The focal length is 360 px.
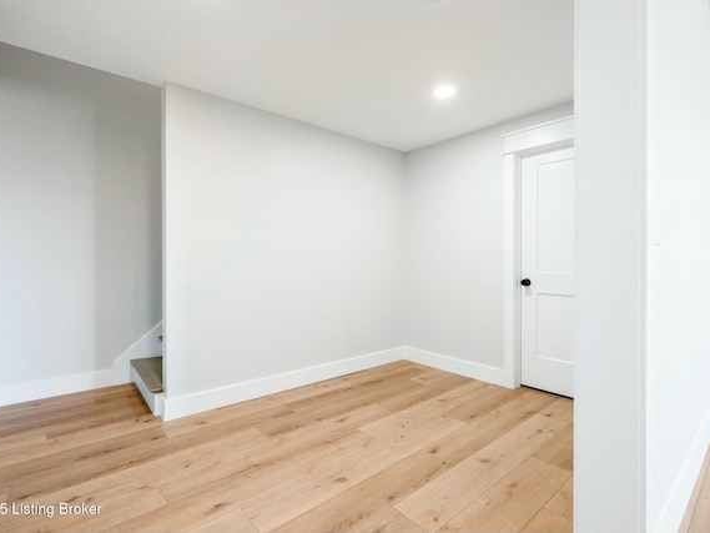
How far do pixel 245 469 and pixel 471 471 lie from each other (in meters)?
1.20

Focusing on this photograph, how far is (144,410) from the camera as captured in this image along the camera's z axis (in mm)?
2716

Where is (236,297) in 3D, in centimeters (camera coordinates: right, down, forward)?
(-94, 25, 290)

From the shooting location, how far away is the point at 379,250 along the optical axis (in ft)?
13.0

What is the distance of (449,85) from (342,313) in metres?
2.19

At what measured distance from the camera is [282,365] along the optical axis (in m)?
3.17

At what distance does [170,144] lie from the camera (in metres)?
2.59

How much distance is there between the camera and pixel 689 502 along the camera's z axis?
1.59m

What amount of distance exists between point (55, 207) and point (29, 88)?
0.93m

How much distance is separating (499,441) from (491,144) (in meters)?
2.49

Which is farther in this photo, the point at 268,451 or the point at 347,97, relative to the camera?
the point at 347,97

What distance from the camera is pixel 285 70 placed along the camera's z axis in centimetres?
241

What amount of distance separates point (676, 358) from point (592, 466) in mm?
669

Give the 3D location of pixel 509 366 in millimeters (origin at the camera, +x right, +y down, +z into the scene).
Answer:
(1372, 882, 3198)

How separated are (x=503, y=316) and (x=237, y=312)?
2.30m

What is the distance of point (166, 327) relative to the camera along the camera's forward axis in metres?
2.58

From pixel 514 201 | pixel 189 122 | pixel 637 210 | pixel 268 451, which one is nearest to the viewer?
pixel 637 210

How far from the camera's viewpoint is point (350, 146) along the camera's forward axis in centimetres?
368

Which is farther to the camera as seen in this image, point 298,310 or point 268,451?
point 298,310

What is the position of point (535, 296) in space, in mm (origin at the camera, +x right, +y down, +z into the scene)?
(1600, 263, 3189)

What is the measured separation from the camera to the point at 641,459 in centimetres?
103

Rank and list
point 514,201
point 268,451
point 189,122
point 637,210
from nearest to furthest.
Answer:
1. point 637,210
2. point 268,451
3. point 189,122
4. point 514,201

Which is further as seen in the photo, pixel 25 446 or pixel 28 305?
pixel 28 305
